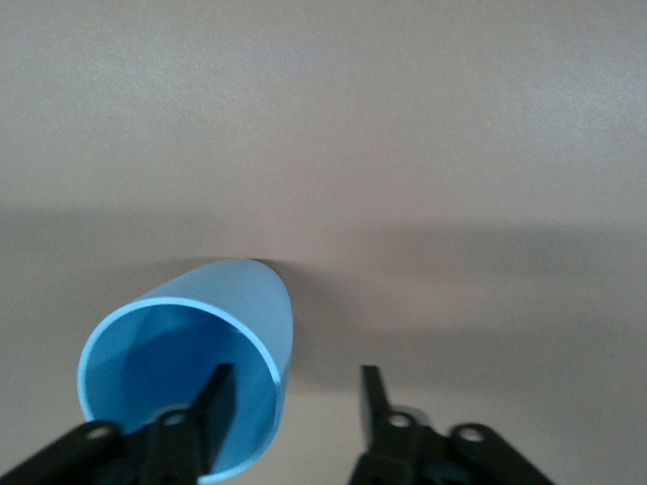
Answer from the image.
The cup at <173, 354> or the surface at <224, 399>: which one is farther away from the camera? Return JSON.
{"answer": "cup at <173, 354>"}

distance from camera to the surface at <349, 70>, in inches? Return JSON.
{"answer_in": 8.5}

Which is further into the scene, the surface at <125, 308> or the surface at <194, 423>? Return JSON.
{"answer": "surface at <125, 308>"}

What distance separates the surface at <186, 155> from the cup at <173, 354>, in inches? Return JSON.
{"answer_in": 4.5}

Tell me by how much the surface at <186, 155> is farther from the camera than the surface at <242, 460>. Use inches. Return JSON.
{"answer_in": 3.1}

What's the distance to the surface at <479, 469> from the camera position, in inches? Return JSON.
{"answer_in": 3.7}

